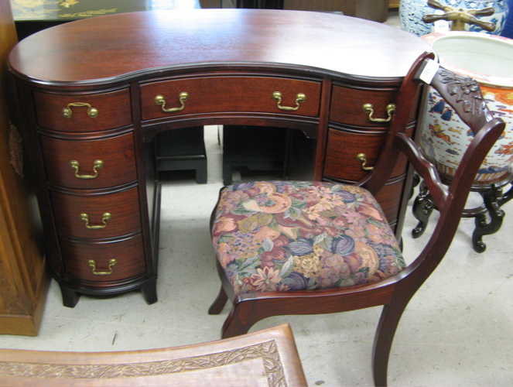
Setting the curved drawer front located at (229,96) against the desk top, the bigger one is the desk top.
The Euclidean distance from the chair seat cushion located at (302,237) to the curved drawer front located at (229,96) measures 45 centimeters.
